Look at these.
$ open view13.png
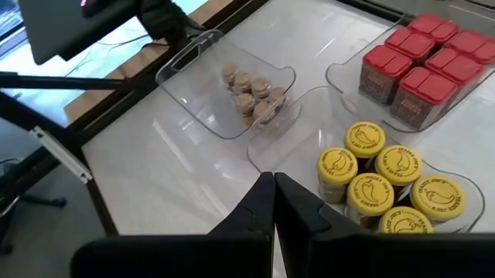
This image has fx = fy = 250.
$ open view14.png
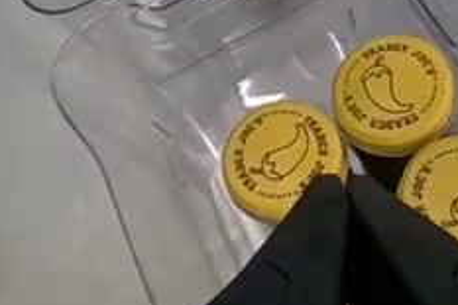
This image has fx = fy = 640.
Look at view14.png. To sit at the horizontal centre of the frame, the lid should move left.
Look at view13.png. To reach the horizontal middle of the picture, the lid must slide left.
